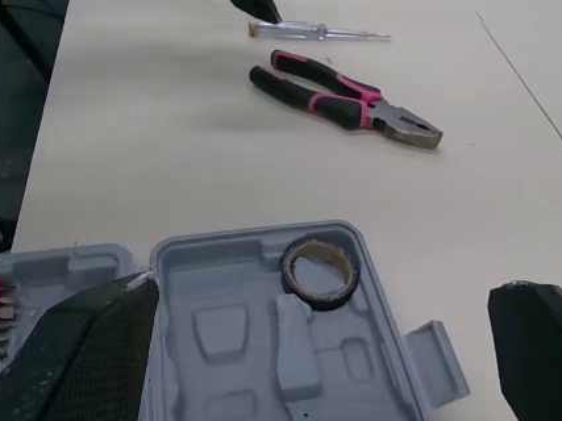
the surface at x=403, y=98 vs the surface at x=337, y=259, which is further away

The surface at x=403, y=98.

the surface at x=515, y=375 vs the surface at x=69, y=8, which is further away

The surface at x=69, y=8.

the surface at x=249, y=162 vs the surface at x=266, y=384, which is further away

The surface at x=249, y=162.

